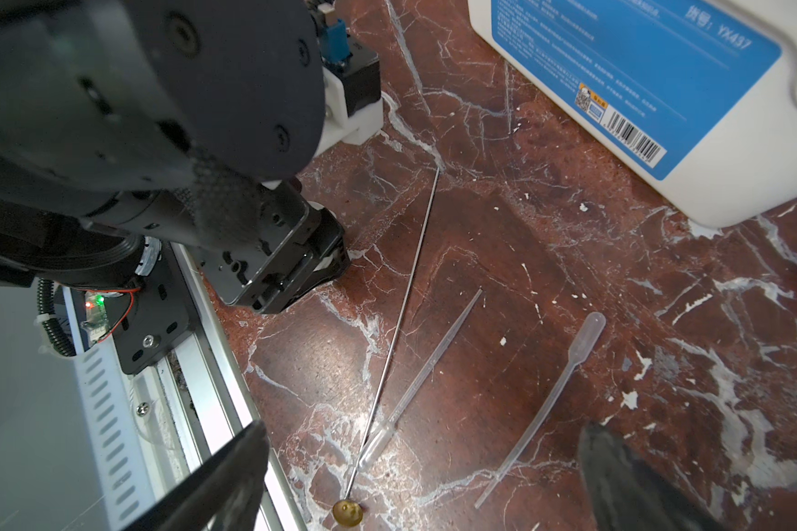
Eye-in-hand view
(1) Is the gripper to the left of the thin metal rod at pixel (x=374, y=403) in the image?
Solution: no
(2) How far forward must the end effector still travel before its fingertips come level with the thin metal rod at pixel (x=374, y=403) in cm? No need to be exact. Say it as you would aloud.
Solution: nine centimetres
